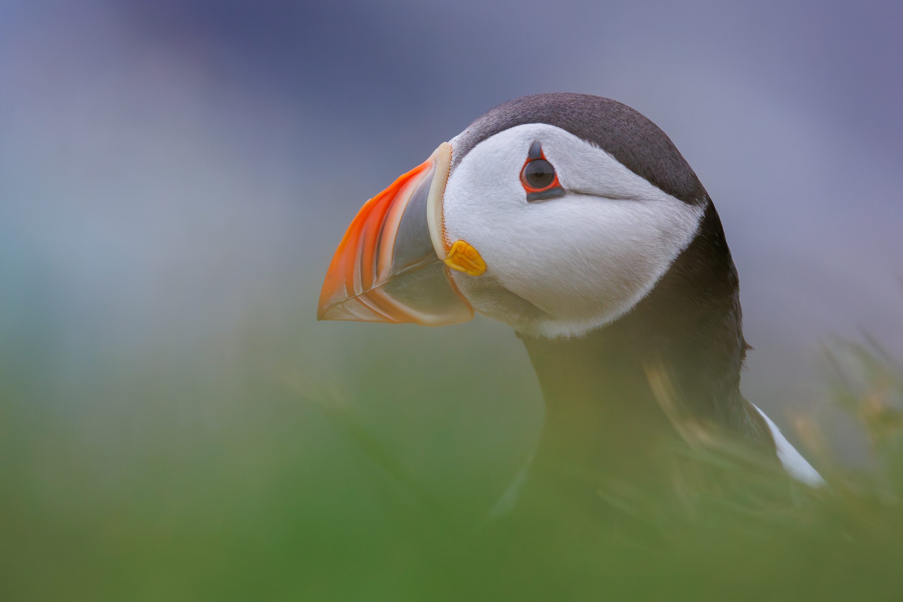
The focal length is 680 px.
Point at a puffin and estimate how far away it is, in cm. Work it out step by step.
Pixel: (573, 281)
Edge pixels: (418, 165), (819, 476)
Size in the image = √((819 − 418)² + (476 − 165)²) = 507 px
Physical size ≈ 12.5 cm
Distance from the camera = focal length × physical size ÷ size in the image = 680 × 12.5 ÷ 507 = 16.8 cm
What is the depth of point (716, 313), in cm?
16.7
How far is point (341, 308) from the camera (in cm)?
18.4
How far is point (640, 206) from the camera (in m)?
0.162
